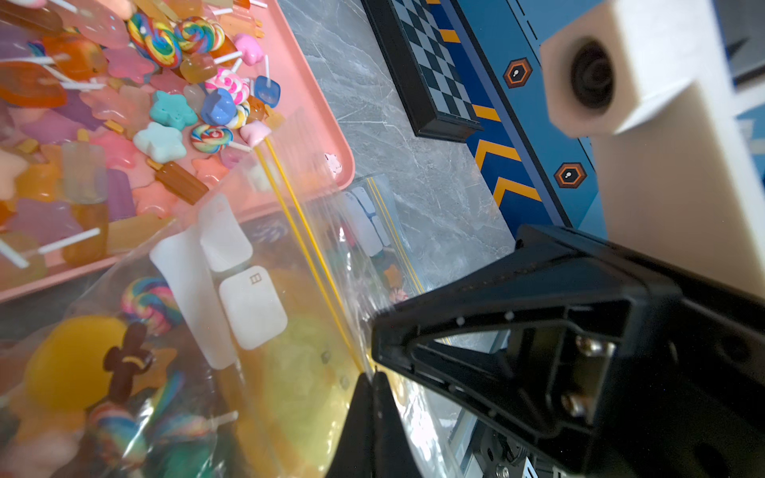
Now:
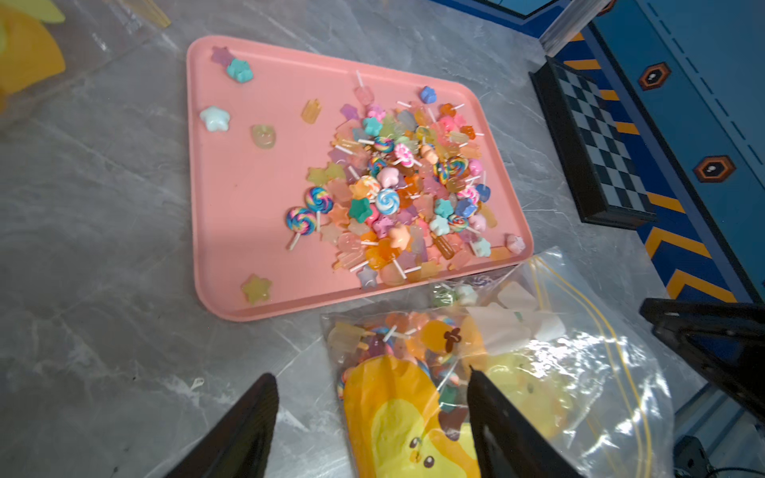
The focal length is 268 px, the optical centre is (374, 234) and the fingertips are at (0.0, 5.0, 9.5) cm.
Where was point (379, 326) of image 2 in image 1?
out of view
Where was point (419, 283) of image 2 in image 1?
[91, 265]
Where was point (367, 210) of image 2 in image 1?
out of view
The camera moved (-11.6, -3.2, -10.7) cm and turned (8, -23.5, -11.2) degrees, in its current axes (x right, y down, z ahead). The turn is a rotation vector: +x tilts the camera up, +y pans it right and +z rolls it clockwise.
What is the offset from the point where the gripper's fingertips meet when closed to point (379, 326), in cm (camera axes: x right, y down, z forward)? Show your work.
Same point in image 1: out of view, so can't triangulate
Depth ≈ 22.3 cm
Right of the camera ≈ 0.4 cm
Down from the camera ≈ 7.2 cm
Offset = (right, down, depth) − fingertips = (0.4, 7.2, 22.3) − (0.0, 5.0, 9.5) = (0.4, 2.2, 12.8) cm
Between the fingers? no
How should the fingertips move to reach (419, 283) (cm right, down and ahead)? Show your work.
Same point in image 1: (91, 265)
Lens distortion: small
With the camera's turn undone = (91, 265) rotated by (-8, 23.5, 11.2) degrees = (254, 258)
Disparity in x = 254 − 419 = -165 px
Pixels from centre = 254 − 374 = -120 px
Depth = (focal length × move right − pixels from centre × move ahead) ÷ disparity = (268 × (-11.6) − (-120) × (-10.7)) ÷ (-165) = (-3108.8 − 1284) ÷ (-165) = -4392.8 ÷ (-165) = 26.6 cm
Right of the camera ≈ 4.5 cm
Down from the camera ≈ 4.5 cm
Offset = (right, down, depth) − fingertips = (4.5, 4.5, 26.6) − (0.0, 5.0, 9.5) = (4.5, -0.5, 17.1) cm
Between the fingers? no
